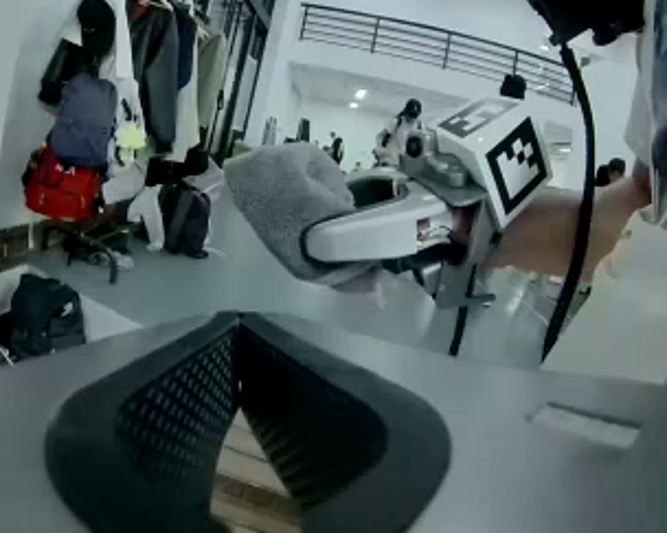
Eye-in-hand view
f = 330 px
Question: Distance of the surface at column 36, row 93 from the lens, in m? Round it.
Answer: About 0.88 m.

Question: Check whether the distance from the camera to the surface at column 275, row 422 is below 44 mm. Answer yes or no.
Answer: no

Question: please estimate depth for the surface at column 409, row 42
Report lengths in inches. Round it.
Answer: It's about 225 in away.

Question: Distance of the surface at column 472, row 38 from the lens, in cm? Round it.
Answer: Close to 550 cm.

